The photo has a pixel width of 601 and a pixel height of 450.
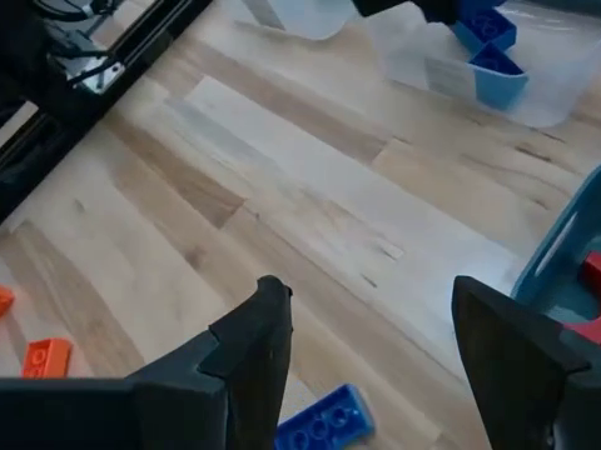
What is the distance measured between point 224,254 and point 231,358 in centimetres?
33.1

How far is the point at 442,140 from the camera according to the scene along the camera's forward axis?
0.350 meters

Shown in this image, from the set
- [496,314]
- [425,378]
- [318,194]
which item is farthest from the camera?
[318,194]

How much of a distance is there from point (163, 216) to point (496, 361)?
412 mm

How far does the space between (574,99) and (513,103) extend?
0.048m

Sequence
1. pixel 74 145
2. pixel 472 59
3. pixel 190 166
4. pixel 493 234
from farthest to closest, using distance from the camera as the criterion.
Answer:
pixel 74 145 → pixel 190 166 → pixel 472 59 → pixel 493 234

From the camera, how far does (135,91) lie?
0.565 meters

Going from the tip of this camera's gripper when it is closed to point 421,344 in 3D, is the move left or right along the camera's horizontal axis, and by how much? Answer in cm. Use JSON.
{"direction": "right", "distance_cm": 6.8}

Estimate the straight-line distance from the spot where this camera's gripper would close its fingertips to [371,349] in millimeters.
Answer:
210

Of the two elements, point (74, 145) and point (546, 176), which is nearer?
point (546, 176)

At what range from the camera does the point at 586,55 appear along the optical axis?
325mm

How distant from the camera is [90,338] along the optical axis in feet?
1.361

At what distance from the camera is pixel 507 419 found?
0.075 metres

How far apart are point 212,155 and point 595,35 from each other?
37.9cm

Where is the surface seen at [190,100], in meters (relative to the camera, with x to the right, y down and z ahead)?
(-0.132, -0.151, 0.510)

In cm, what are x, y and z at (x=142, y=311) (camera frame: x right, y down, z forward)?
(-15.1, 8.4, 40.3)

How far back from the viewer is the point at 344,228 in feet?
1.156

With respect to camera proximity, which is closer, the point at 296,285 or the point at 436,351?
the point at 436,351

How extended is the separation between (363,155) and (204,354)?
0.329m

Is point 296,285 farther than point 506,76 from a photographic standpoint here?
Yes

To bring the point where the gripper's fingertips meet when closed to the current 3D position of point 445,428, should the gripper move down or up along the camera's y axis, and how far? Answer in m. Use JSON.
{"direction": "down", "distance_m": 0.115}

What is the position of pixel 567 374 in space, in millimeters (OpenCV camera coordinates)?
(40, 22, 57)

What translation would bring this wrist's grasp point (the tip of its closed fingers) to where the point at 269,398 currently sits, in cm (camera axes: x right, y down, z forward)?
(-2.5, 1.7, -2.1)

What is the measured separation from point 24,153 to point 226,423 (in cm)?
64.8

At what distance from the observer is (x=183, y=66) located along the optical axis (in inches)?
21.50

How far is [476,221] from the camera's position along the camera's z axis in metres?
0.308

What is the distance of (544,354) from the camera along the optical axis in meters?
0.063
